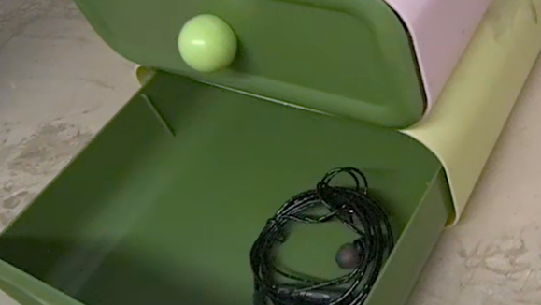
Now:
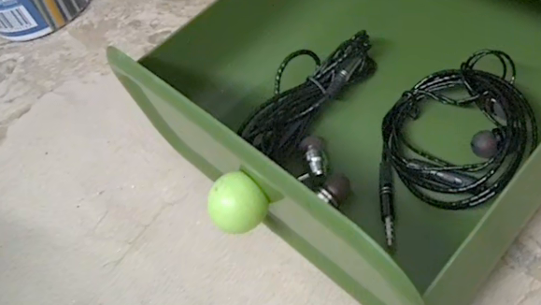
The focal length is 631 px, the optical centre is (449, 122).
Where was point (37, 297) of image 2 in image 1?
out of view
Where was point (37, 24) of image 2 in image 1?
out of view
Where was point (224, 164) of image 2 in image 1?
out of view
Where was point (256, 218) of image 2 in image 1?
out of view
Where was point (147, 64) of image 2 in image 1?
out of view
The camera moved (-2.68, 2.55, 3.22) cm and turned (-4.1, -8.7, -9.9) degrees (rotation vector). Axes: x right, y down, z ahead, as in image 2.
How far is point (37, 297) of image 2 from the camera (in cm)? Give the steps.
In image 1: out of view, so can't triangulate
Estimated depth ~ 29.7 cm
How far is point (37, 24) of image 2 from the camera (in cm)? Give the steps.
In image 1: out of view, so can't triangulate
Estimated depth ~ 43.2 cm
